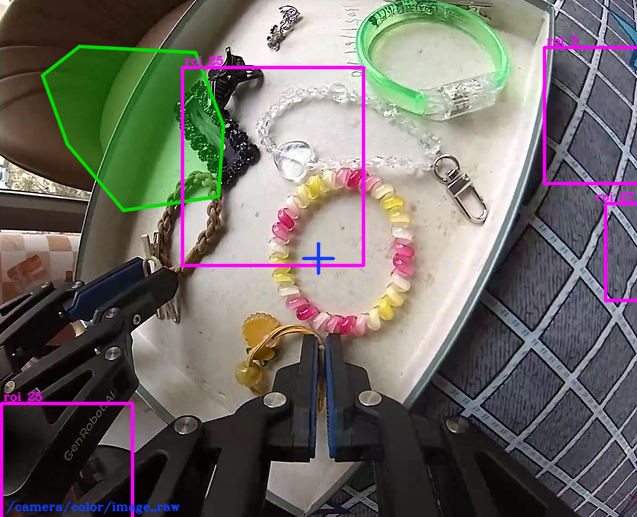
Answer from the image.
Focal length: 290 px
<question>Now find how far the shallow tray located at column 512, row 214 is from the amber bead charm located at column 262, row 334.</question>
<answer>~11.6 cm</answer>
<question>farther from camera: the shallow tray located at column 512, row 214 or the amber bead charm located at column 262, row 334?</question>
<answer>My answer is the amber bead charm.</answer>
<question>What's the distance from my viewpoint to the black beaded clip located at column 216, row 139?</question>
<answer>Roughly 14.0 cm from the viewpoint.</answer>
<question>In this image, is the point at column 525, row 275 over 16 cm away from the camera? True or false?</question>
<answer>false</answer>
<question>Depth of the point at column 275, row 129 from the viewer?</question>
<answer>That's 13.6 cm.</answer>
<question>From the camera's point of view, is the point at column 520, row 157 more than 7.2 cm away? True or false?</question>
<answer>true</answer>
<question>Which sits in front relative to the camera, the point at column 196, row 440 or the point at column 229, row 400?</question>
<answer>Should be the point at column 196, row 440.</answer>
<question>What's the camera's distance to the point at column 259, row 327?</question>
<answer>Depth: 13.1 cm.</answer>
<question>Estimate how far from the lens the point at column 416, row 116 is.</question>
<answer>Somewhere near 11.5 cm.</answer>
